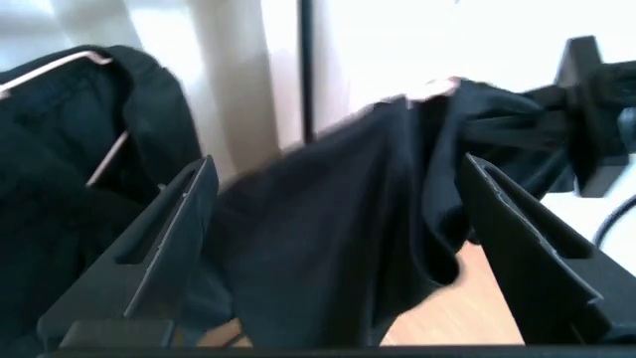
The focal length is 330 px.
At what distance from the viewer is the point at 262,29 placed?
1.995ft

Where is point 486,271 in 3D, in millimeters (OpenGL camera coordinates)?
(711, -384, -1334)

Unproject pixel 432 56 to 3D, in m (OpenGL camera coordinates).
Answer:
(0.294, 0.308, -0.805)

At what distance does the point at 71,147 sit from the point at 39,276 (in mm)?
175

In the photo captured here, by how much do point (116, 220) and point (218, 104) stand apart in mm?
389

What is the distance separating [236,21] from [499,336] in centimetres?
131.7

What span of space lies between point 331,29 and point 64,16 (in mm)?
472

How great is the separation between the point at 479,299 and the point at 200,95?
1.246m

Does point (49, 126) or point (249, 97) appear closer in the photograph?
point (49, 126)

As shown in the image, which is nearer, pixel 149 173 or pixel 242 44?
pixel 149 173

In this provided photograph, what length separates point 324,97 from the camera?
83.6 cm

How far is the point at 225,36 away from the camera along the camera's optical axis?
0.586 meters

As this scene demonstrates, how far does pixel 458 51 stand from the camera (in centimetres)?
82.9

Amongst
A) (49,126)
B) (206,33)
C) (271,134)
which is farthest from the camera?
(271,134)

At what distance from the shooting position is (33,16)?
40.3cm

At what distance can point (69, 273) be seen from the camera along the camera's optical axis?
288 millimetres

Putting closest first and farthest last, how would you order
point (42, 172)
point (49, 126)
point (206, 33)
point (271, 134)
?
1. point (42, 172)
2. point (49, 126)
3. point (206, 33)
4. point (271, 134)

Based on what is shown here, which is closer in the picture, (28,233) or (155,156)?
(28,233)

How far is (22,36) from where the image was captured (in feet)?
1.322

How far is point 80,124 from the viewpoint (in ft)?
1.270

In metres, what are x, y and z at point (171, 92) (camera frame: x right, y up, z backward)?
(-0.209, 0.126, -0.469)

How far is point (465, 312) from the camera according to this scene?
48.34 inches

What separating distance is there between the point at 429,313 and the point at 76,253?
122.1cm
